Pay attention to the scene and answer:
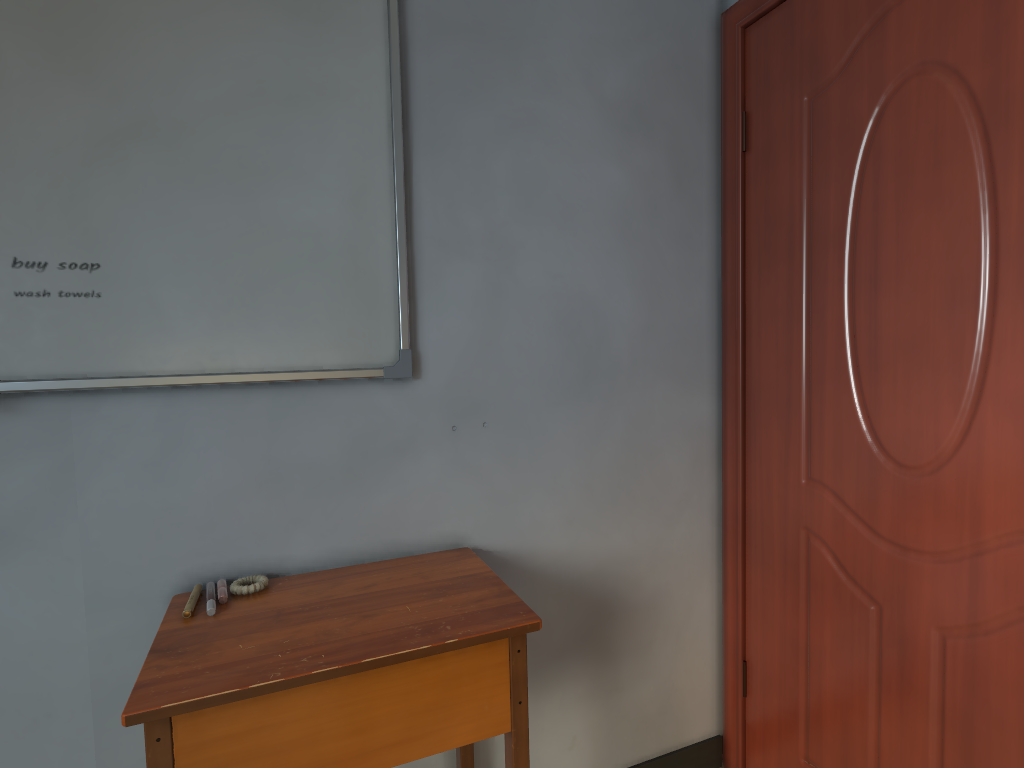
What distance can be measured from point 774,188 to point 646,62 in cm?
45.8

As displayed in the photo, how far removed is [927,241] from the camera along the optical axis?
3.538 ft

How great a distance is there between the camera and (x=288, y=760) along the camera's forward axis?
2.697ft

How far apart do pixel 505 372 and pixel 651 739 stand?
43.18 inches

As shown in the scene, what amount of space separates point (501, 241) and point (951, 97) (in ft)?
2.930

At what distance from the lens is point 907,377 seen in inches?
44.25

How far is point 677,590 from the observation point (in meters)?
1.559

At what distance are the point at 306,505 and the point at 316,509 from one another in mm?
22

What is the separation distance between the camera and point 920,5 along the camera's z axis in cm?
107.1

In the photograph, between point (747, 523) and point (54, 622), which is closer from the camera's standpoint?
point (54, 622)

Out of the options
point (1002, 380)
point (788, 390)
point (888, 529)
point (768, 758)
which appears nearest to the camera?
point (1002, 380)

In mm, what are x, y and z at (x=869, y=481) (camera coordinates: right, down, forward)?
(762, 208, 1207)

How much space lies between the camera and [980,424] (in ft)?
3.316

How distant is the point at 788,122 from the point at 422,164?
0.877 meters

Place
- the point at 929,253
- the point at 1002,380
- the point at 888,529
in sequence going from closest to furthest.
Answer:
1. the point at 1002,380
2. the point at 929,253
3. the point at 888,529

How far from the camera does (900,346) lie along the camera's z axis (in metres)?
1.134

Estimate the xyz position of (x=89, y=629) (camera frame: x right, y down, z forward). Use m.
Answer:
(-0.777, 0.451, 1.040)

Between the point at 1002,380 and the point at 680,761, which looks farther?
the point at 680,761

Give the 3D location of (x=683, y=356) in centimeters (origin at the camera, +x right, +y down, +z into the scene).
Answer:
(46.4, -7.4, 153.2)

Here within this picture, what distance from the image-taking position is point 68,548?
1.022m

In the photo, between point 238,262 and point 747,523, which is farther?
point 747,523

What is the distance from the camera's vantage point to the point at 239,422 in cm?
112.1

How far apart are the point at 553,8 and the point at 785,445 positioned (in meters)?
1.194
